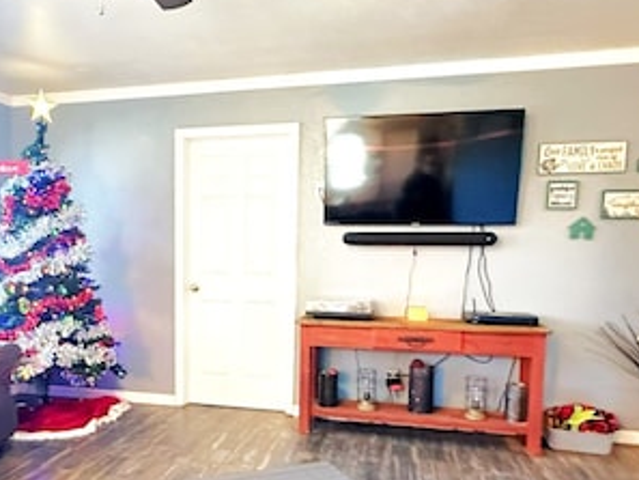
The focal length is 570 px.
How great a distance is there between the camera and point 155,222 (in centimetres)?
435

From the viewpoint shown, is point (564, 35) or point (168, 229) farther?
point (168, 229)

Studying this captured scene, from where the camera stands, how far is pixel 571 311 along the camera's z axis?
3.89 m

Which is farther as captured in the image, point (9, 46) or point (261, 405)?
point (261, 405)

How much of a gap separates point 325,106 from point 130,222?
1733 mm

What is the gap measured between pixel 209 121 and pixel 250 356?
5.94ft

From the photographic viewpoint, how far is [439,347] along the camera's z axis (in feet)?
11.8

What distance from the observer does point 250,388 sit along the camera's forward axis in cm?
432

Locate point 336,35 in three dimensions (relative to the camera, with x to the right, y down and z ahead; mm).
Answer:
(65, -1140, 3472)

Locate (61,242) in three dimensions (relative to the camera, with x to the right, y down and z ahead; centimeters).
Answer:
(-185, 3, 385)

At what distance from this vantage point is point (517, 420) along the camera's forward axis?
12.0 ft

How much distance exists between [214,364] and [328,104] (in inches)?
84.2

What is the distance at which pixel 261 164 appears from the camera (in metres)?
4.36

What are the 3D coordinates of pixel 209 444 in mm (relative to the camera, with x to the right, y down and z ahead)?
(-706, 1306, 3386)

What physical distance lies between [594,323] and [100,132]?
3816 mm

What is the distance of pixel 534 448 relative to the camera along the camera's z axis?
3.51 meters

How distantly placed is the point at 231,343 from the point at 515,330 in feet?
6.78

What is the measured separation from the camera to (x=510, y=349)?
353 centimetres

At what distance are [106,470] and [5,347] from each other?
3.22ft

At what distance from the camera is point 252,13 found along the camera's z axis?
10.2ft
